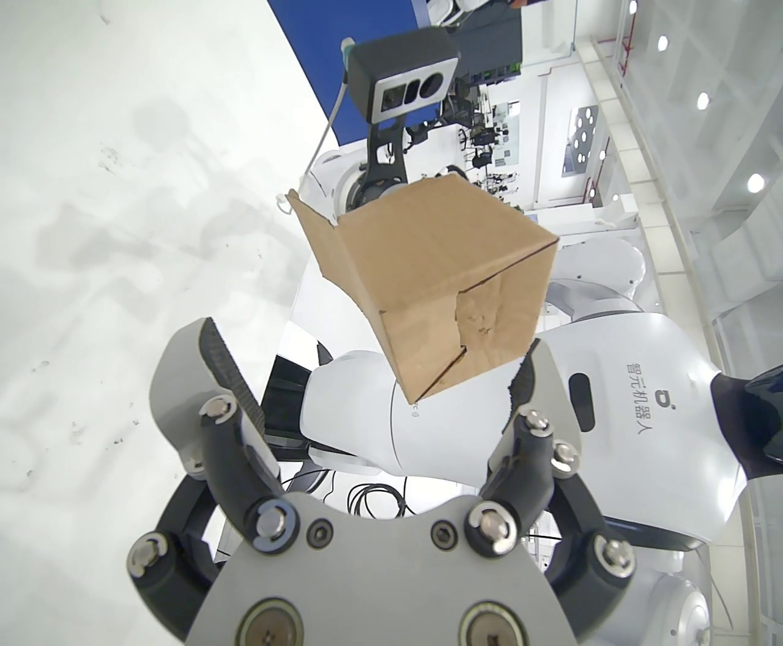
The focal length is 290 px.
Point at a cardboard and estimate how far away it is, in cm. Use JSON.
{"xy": [447, 272], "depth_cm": 11.8}
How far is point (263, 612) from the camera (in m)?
0.049
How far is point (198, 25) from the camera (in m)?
0.318
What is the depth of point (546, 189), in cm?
626.8
